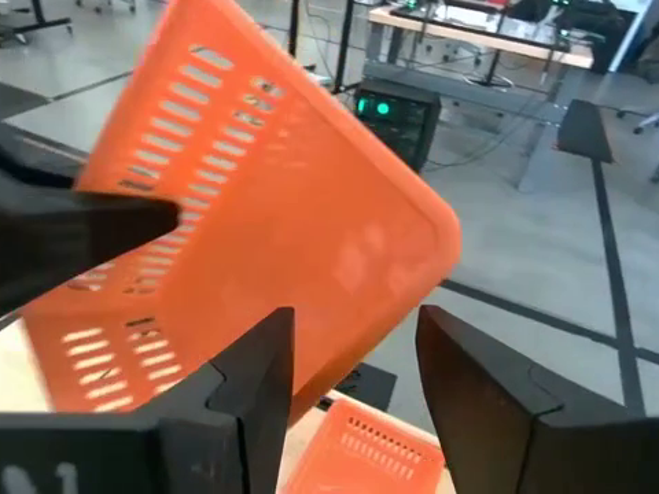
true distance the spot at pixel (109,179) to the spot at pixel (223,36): 7 cm
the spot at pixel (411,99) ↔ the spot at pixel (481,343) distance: 278 cm
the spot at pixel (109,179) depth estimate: 16 cm
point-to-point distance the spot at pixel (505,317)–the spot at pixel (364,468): 172 cm
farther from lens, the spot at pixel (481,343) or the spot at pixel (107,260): the spot at pixel (107,260)
